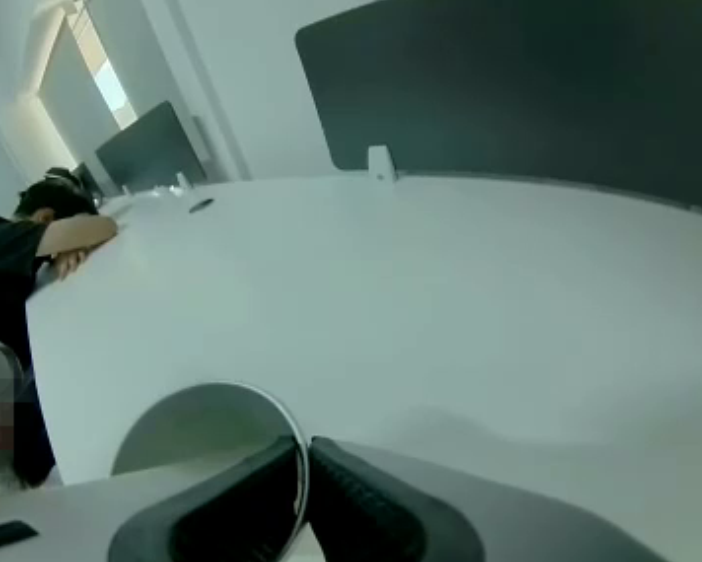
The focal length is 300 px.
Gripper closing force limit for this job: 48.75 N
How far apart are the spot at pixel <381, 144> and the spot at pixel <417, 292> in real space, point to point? 10.9 inches or so.
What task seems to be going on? The gripper seems to be grasping a round-rimmed object by its edge at the white table.
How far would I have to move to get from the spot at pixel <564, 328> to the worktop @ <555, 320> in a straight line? Straight line: 0.4 inches.
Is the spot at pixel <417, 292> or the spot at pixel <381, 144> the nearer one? That's the spot at pixel <417, 292>.
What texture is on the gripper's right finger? Its dark inner surface has a ridged texture.
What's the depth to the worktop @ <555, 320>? It's about 9.0 inches away.
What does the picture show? A gripper holds a round-rimmed object over a white table with dark panels along its edge, while a person in dark clothes leans on the table at the left.
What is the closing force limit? 48.75 N
